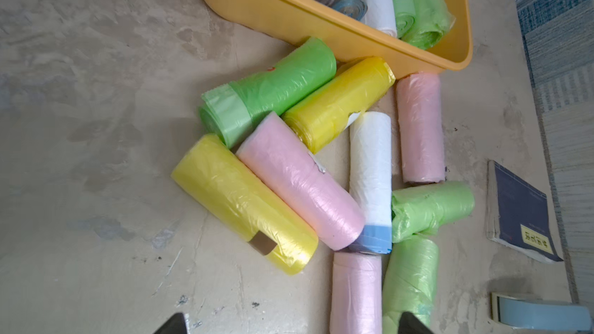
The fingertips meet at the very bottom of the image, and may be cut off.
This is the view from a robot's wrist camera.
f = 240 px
* **jaw tips to the pink roll near 273,152 forward along the tool axis:** 128mm
* **jaw tips to the green roll near 429,206 forward along the tool axis:** 167mm
* **jaw tips to the yellow roll near 209,173 forward along the tool axis:** 102mm
* **finger alignment to the yellow roll near 209,173:** left 63mm and up 16mm
* **Wrist camera up/down from the gripper axis toward the pink roll near 273,152:** up
